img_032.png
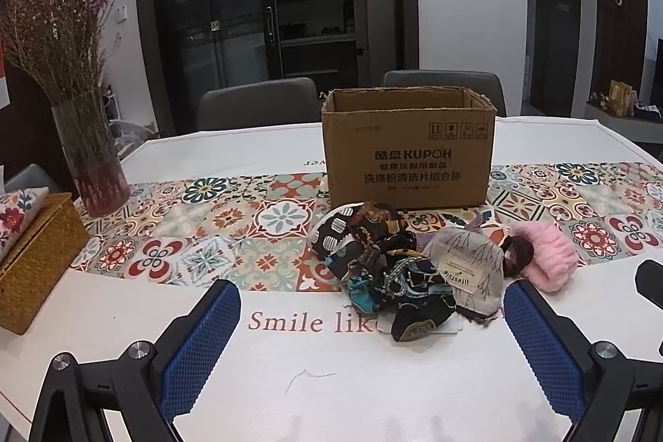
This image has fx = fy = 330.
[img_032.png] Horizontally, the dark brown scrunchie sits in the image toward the right.
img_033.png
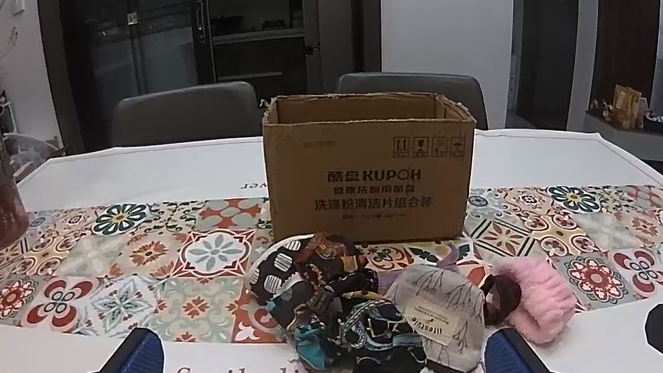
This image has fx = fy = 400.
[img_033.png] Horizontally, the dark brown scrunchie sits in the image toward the right.
